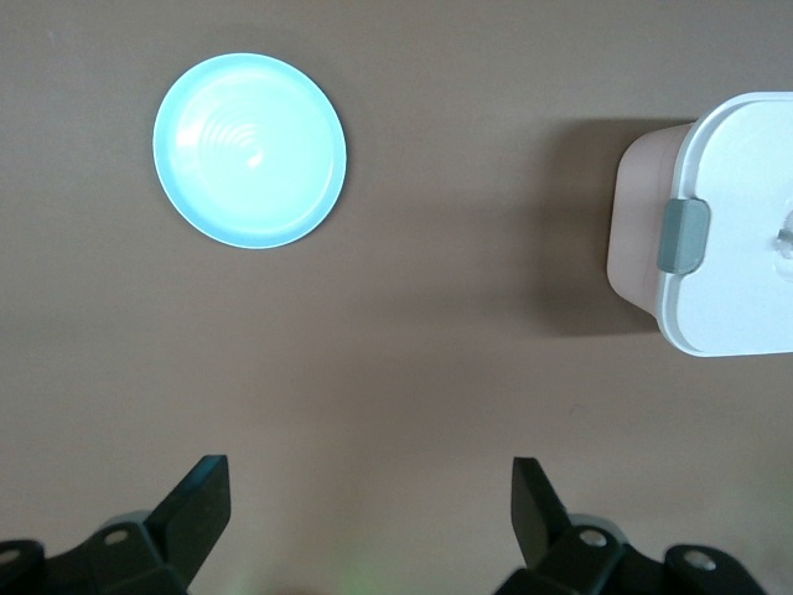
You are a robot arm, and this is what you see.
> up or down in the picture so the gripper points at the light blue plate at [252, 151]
up
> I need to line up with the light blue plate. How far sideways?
left 14.1 centimetres
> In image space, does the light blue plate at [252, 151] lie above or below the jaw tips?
above
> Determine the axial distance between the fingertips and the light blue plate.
33.8 centimetres
